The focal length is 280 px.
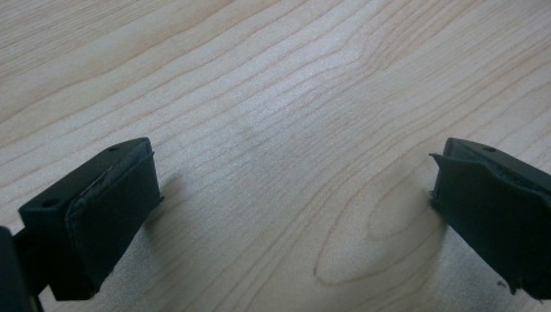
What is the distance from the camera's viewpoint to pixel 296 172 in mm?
98

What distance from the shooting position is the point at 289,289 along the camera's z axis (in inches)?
3.33

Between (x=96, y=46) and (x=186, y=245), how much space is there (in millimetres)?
93

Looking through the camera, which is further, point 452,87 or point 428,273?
point 452,87

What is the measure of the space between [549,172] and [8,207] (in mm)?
185

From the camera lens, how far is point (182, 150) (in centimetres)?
10.1

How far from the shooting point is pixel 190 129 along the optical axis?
0.10m

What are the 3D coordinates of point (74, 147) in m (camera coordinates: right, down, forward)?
(-0.073, -0.003, 0.101)

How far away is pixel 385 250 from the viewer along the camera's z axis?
0.09 m

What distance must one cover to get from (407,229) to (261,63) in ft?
0.27

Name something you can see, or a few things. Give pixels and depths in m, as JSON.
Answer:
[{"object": "wooden table", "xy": [273, 98], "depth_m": 0.109}]

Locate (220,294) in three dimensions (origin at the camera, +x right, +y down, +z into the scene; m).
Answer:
(-0.017, 0.041, 0.084)

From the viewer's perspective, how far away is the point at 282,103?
10.8 centimetres

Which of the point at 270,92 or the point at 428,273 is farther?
the point at 270,92

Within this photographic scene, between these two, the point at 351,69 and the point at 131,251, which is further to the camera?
the point at 351,69

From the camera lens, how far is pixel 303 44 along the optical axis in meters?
0.12

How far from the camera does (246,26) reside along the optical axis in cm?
12.2

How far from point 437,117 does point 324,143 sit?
45mm
